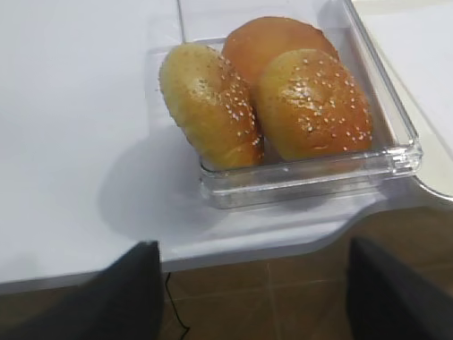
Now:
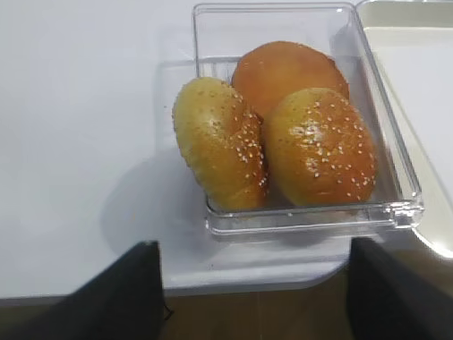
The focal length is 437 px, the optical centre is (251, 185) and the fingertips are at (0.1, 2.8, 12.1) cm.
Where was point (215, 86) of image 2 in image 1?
[200, 48]
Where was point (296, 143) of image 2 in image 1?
[287, 99]
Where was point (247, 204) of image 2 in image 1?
[242, 163]
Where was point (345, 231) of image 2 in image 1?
[345, 189]
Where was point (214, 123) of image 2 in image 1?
[200, 80]
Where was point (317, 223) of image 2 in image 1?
[316, 178]
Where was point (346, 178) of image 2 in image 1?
[340, 132]
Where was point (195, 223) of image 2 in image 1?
[193, 195]
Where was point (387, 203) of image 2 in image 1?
[384, 151]
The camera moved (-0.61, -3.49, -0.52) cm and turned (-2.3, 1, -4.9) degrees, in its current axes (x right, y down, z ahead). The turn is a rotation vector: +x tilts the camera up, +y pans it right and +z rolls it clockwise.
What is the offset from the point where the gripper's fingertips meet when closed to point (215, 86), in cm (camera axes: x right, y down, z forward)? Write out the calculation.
In image 1: (200, 48)
Lens distortion: small
Corrected for the turn = (200, 48) rotated by (2.3, -1, 4.9) degrees = (204, 24)
Disparity in y = 24 - 86 = -62 px
Pixels from centre = 24 - 185 = -161 px
Depth = (focal length × move down - pixels from centre × move ahead) / disparity = (437 × (-3.49) - (-161) × (-0.52)) / (-62) = (-1525.13 - 83.72) / (-62) = -1608.85 / (-62) = 25.9 cm
Right of the camera = (x - centre x) × depth / focal length = (215 - 251) × 25.9 / 437 = -2.1 cm
Down from the camera = (y - centre y) × depth / focal length = (86 - 185) × 25.9 / 437 = -5.9 cm
Offset = (right, down, depth) - fingertips = (-2.1, -5.9, 25.9) - (0.1, 2.8, 12.1) = (-2.2, -8.7, 13.8) cm
Between the fingers? no
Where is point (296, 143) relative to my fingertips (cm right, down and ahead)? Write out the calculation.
In image 1: (287, 99)
Lens distortion: small
Corrected for the turn = (287, 99) rotated by (2.3, -1, 4.9) degrees = (288, 84)
Disparity in y = 84 - 143 = -59 px
Pixels from centre = 84 - 185 = -101 px
Depth = (focal length × move down - pixels from centre × move ahead) / disparity = (437 × (-3.49) - (-101) × (-0.52)) / (-59) = (-1525.13 - 52.52) / (-59) = -1577.65 / (-59) = 26.7 cm
Right of the camera = (x - centre x) × depth / focal length = (296 - 251) × 26.7 / 437 = 2.7 cm
Down from the camera = (y - centre y) × depth / focal length = (143 - 185) × 26.7 / 437 = -2.6 cm
Offset = (right, down, depth) - fingertips = (2.7, -2.6, 26.7) - (0.1, 2.8, 12.1) = (2.6, -5.4, 14.6) cm
Between the fingers? no
